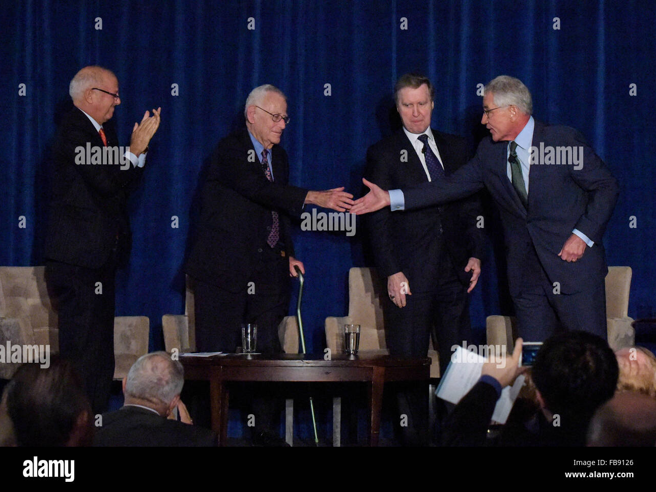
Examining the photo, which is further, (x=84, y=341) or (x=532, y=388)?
(x=84, y=341)

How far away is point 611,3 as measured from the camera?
4.63 meters

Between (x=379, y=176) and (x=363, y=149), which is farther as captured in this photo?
(x=363, y=149)

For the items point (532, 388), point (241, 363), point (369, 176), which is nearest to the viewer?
point (532, 388)

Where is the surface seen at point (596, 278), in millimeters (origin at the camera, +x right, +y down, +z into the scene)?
(1099, 131, 3308)

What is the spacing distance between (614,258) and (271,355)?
7.12 feet

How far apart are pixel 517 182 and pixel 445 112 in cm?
127

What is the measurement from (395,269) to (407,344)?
13.8 inches

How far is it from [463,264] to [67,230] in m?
1.81

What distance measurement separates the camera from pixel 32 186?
4743 mm

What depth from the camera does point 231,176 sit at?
3811 millimetres

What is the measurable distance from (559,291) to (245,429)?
2095mm

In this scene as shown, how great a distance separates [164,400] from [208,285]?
1672 mm

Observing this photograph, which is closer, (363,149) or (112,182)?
(112,182)

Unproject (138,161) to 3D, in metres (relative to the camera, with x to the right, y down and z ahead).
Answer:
(-0.87, -0.39, 3.70)

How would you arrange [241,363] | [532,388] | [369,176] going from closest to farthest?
[532,388]
[241,363]
[369,176]

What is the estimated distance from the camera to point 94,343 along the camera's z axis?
11.6 ft

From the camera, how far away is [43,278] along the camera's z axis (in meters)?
4.43

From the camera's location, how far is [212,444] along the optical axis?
6.39ft

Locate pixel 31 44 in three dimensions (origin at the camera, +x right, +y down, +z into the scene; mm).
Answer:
(-1746, -1189, 4754)

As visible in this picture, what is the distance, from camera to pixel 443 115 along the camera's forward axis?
461cm

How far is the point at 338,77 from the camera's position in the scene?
4672 millimetres

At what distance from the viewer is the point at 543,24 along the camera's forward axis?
4629 millimetres
